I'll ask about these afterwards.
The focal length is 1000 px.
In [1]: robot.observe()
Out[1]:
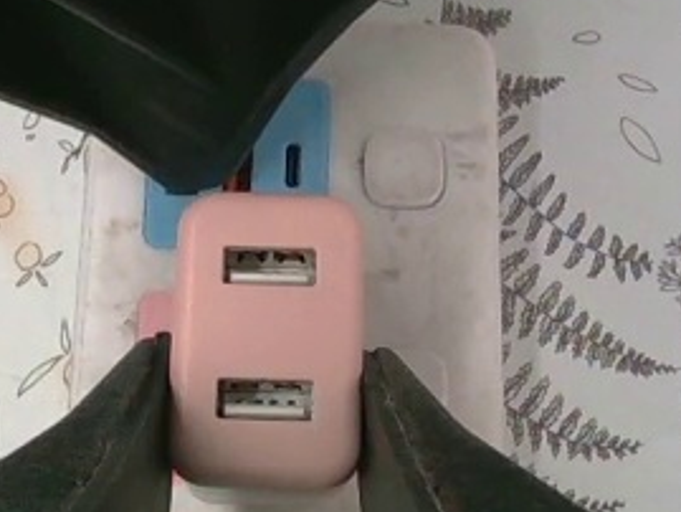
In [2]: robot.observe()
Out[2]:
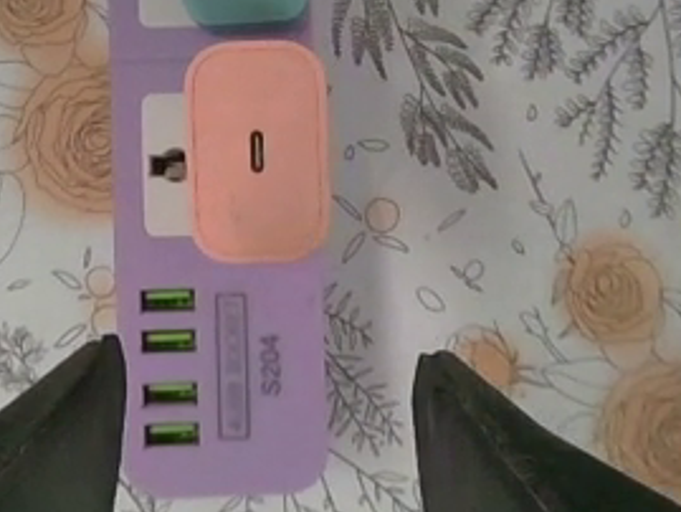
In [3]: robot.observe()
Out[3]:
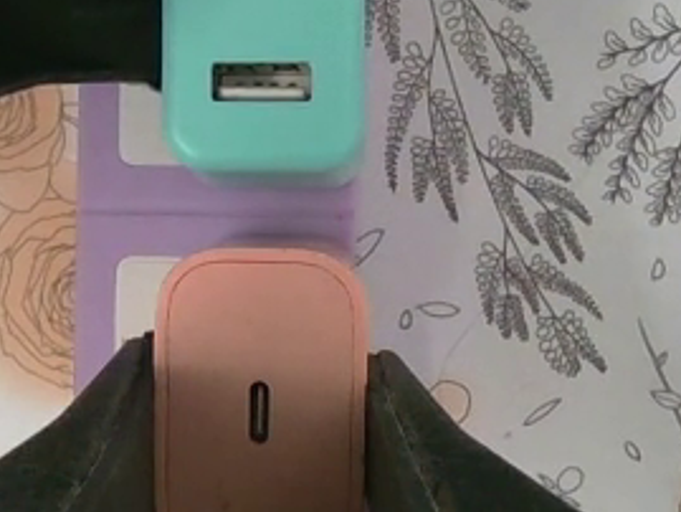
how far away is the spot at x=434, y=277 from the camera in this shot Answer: 20.1 cm
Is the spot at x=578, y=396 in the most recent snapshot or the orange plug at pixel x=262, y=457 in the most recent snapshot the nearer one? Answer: The orange plug at pixel x=262, y=457 in the most recent snapshot
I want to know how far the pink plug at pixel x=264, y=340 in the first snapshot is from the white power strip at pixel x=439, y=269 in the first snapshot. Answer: 6.1 cm
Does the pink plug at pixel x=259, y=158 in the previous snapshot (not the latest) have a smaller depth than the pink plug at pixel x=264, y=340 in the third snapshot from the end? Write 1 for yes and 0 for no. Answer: 0
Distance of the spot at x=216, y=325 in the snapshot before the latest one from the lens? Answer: 23.2 cm
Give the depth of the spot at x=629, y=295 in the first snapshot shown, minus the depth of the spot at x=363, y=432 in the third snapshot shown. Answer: 9.2 cm
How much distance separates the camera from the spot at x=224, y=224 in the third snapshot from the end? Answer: 13.4 cm
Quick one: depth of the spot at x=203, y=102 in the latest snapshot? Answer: 12.3 cm
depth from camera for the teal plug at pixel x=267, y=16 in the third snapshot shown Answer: 12.3 cm
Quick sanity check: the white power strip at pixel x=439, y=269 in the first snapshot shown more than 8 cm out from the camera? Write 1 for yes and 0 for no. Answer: 1
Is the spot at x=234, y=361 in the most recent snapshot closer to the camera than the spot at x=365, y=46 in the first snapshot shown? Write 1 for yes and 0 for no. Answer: 1
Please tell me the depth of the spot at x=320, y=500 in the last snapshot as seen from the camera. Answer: 12.9 cm
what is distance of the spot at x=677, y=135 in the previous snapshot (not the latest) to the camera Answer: 27.4 cm
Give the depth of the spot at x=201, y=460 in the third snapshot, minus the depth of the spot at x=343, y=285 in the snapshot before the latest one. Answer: -13.7 cm
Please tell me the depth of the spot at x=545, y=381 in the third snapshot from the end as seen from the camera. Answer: 21.2 cm
